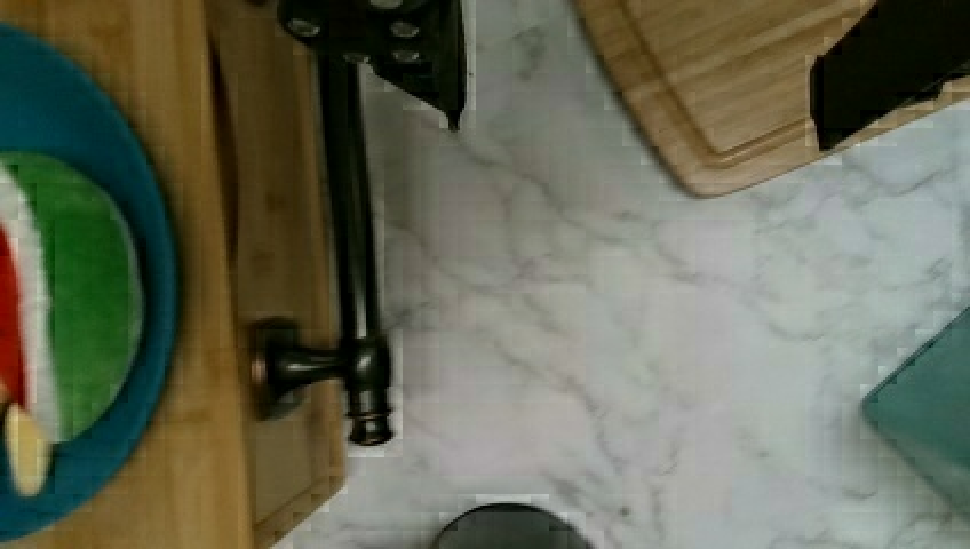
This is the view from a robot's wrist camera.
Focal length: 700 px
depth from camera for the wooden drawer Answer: 33.7 centimetres.
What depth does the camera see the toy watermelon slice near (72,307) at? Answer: 28.0 centimetres.
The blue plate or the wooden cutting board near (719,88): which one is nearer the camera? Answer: The blue plate.
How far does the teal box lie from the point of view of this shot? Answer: 35.9 centimetres.
